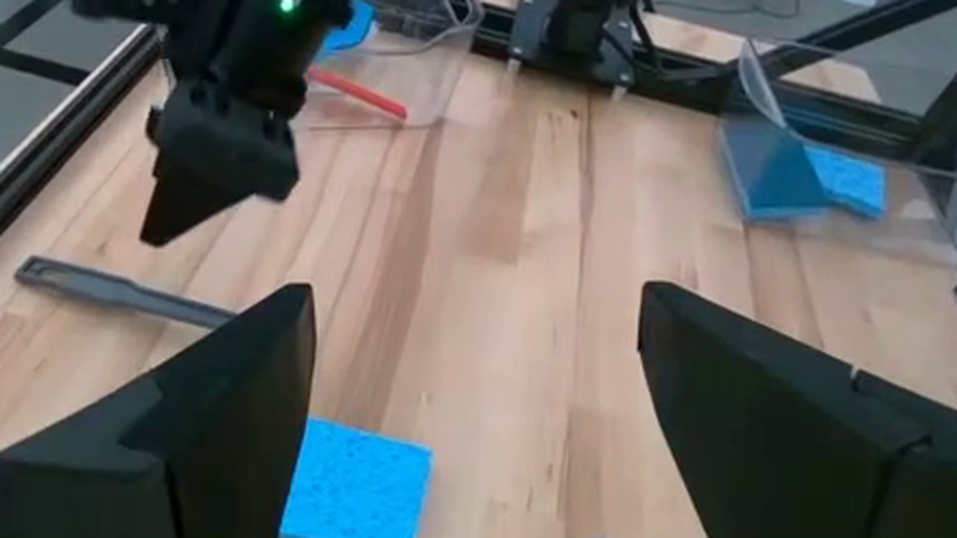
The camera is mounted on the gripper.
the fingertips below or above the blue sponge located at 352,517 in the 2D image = above
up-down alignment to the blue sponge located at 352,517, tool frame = down 8.6in
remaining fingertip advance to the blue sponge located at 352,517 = 7.2in
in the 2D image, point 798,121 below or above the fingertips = above
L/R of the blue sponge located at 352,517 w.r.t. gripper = left
